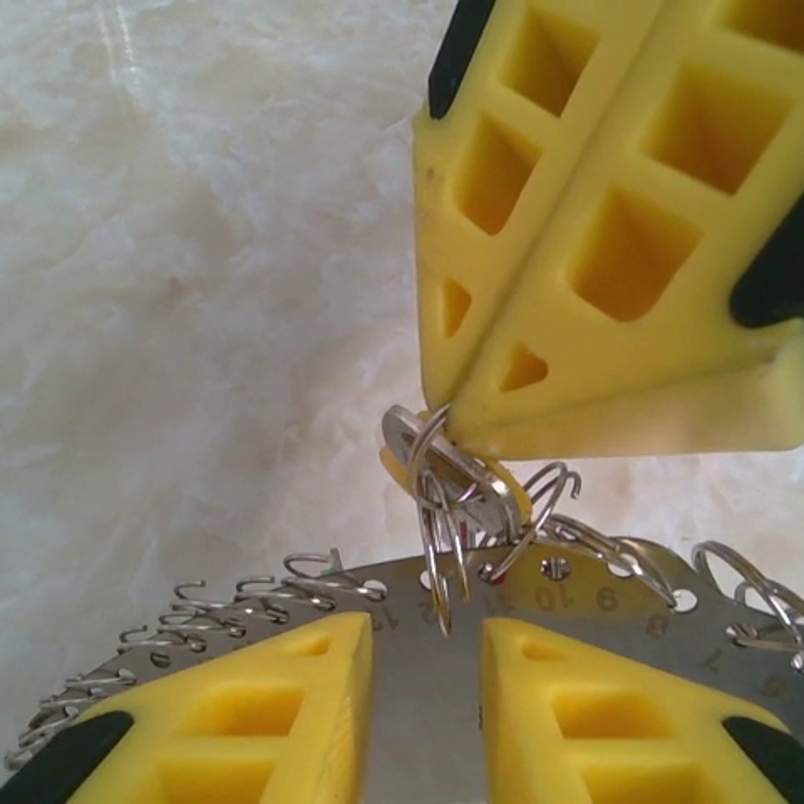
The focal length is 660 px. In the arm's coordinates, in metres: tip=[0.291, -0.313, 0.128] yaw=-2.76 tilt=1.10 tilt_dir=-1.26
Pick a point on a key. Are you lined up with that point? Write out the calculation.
Key: pixel (451, 499)
Spot straight below the gripper: (418, 668)
Error right in the picture ~ 0.002 m
Error up in the picture ~ 0.018 m
Picture right, in the arm's axes = (cos(yaw), sin(yaw)) = (cos(-2.76), sin(-2.76)) = (-0.928, -0.372)
Picture up, in the arm's axes = (-sin(yaw), cos(yaw)) = (0.372, -0.928)
Move = error right * picture right + error up * picture up = 0.002 * (-0.928, -0.372) + 0.018 * (0.372, -0.928) = (0.005, -0.017) m
Goal = tip + move = (0.291, -0.313) + (0.005, -0.017) = (0.296, -0.330) m
Distance to move = sqrt(0.005**2 + (-0.017)**2) = 0.018 m
Lined up (within 0.02 m)? 0.018 < 0.02, so yes
